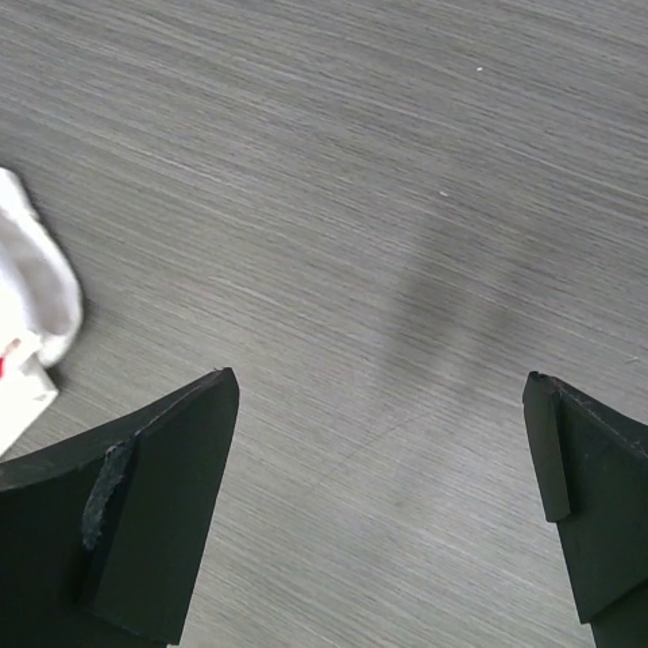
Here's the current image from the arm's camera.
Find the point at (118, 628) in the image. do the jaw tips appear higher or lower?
higher
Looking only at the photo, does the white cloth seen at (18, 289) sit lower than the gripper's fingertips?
no
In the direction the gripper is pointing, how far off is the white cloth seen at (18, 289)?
about 14 cm
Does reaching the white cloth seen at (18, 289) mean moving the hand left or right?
left
